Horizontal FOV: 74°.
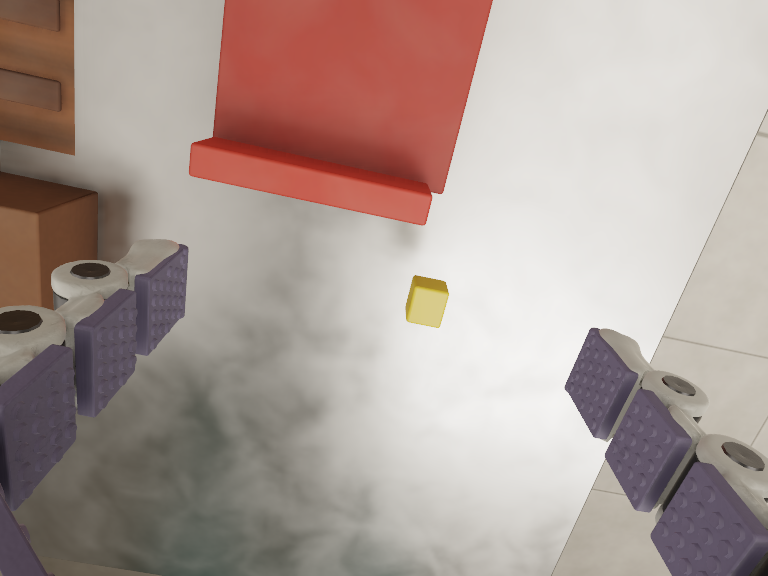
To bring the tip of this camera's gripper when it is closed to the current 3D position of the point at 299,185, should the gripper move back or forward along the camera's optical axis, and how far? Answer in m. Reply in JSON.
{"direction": "forward", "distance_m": 0.121}

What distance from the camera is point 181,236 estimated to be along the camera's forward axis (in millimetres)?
380

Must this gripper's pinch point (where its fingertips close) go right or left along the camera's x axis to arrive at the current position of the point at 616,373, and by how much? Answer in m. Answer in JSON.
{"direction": "right", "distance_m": 0.059}

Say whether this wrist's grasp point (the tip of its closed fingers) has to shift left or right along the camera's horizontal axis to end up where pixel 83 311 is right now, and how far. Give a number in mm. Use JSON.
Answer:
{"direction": "left", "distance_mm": 60}

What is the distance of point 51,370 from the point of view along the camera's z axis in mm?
85

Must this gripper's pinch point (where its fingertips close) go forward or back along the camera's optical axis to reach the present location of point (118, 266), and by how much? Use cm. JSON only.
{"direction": "back", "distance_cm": 3.1}

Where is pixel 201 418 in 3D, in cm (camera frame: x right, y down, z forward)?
(-15.8, 11.3, 43.9)

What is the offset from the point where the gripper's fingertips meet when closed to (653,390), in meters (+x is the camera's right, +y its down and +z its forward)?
(0.064, 0.015, -0.026)

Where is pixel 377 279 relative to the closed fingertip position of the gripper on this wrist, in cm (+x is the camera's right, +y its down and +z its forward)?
(-0.6, -1.6, 24.2)

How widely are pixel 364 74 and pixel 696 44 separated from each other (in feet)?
0.729

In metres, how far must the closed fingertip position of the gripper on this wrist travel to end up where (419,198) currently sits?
0.137

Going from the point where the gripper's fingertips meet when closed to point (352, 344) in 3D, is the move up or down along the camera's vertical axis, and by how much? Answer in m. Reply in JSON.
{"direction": "down", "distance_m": 0.036}

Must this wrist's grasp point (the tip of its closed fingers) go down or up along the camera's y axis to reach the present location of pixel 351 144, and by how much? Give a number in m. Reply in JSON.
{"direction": "up", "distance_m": 0.093}

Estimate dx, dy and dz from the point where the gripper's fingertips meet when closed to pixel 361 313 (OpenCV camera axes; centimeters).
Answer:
(-1.9, 1.1, 25.2)

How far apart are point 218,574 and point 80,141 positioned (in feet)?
1.376

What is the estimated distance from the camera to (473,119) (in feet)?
1.142

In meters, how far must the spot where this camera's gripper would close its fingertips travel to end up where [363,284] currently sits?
0.244

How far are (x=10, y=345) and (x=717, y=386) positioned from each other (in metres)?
1.736

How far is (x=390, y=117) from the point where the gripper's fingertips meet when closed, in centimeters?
17.7

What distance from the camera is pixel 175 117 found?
1.146 feet
